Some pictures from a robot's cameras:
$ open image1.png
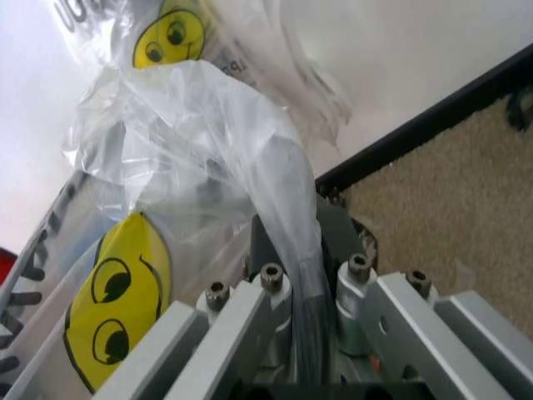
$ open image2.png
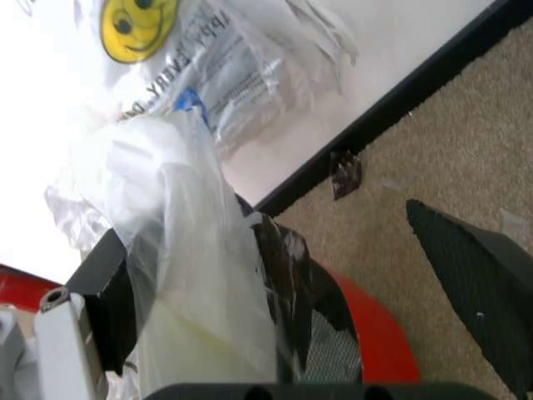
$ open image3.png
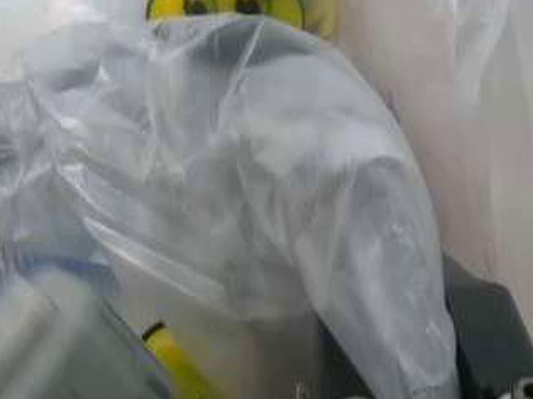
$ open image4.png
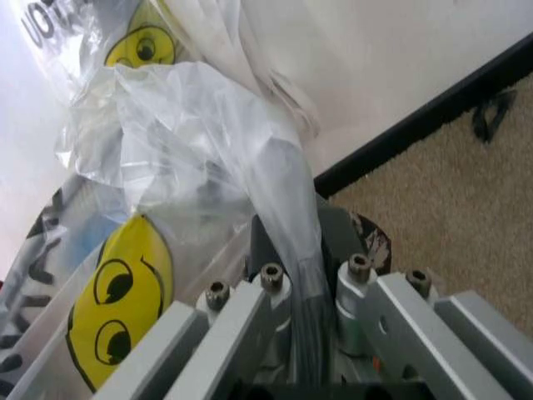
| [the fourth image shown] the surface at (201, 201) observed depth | 13 centimeters |
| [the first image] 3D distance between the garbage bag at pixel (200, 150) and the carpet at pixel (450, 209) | 44 centimeters |
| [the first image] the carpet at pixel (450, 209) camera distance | 42 centimeters |
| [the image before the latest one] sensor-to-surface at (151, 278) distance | 14 centimeters |
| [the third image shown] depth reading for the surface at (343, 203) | 9 centimeters |
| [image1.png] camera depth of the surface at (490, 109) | 43 centimeters |
